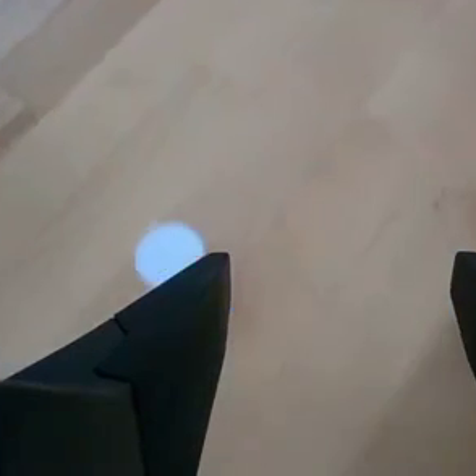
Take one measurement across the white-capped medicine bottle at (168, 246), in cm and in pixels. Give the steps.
True span ≈ 3.5 cm
Edge pixels: (134, 269), (194, 230)
Span in the image = √((194 - 134)² + (269 - 230)²) = 72 px
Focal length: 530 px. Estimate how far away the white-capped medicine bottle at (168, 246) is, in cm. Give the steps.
Depth = focal length · true span / span in the image = 530 · 3.5 / 72 = 25.8 cm
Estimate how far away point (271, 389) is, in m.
0.240
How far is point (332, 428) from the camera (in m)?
0.233
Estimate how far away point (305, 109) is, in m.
0.291
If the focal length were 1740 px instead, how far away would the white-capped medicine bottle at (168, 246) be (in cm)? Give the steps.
Depth = focal length · true span / span in the image = 1740 · 3.5 / 72 = 84.6 cm
